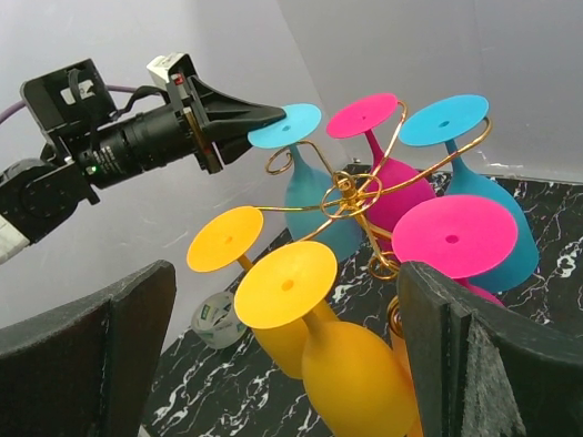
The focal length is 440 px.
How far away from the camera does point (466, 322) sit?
9.0 cm

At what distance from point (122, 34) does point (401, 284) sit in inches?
29.92

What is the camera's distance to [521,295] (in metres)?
0.589

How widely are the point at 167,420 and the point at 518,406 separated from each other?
2.441ft

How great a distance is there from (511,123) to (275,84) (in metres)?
0.481

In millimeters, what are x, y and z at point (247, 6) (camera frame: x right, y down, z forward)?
(-89, -426, 876)

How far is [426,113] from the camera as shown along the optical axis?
0.375 m

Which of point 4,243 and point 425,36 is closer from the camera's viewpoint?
point 4,243

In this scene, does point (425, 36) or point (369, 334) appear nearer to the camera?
point (369, 334)

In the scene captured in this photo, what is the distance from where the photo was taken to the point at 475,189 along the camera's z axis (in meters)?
0.370

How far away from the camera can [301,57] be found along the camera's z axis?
97.8 centimetres

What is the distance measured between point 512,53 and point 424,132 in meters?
0.437

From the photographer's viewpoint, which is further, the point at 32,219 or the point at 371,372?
the point at 32,219

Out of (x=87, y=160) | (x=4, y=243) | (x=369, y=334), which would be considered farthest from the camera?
(x=87, y=160)

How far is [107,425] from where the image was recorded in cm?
9.6

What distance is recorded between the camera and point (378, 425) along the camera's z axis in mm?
322

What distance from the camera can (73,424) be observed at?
8.3 cm

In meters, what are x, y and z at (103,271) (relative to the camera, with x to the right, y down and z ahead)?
(-0.335, 0.094, 0.793)

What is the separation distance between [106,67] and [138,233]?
294 millimetres

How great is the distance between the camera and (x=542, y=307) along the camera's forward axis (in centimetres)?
56.0

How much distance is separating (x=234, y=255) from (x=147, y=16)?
604 mm

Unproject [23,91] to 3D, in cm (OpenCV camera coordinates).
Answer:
(-23.4, -11.1, 38.8)

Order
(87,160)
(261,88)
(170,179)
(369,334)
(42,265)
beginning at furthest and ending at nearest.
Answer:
(261,88), (170,179), (42,265), (87,160), (369,334)
